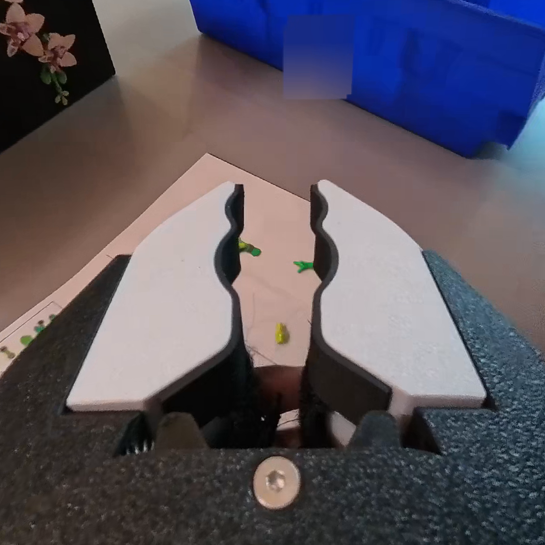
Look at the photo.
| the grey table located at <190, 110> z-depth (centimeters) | 28.4 |
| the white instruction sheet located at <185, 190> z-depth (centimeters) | 24.7 |
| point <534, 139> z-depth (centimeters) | 27.1 |
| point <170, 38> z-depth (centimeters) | 33.0 |
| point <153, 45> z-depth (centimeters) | 32.6 |
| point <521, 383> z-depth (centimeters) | 6.8 |
